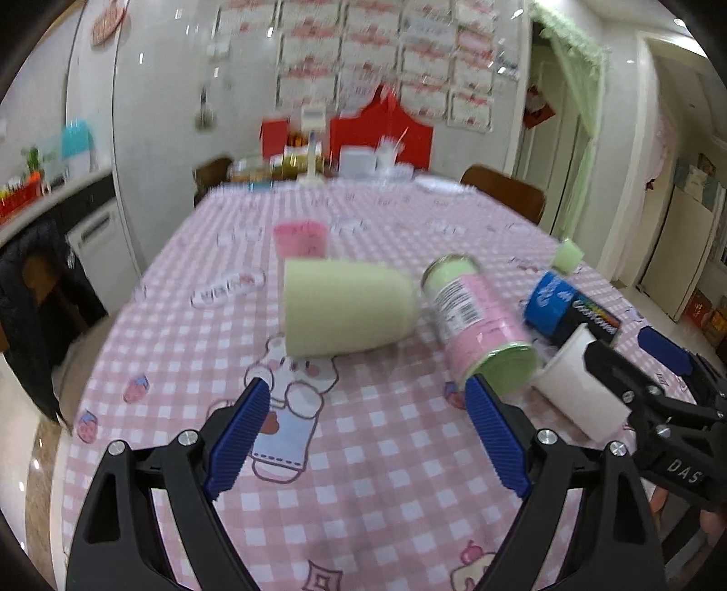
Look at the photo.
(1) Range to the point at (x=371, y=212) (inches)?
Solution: 22 inches.
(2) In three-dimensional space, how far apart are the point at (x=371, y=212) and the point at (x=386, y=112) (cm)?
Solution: 66 centimeters.
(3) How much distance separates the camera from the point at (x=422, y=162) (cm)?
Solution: 106 centimeters.
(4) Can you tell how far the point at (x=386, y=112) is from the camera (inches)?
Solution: 35 inches.
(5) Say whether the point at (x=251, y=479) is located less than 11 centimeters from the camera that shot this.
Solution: No.
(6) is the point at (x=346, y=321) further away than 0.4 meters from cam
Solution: No.
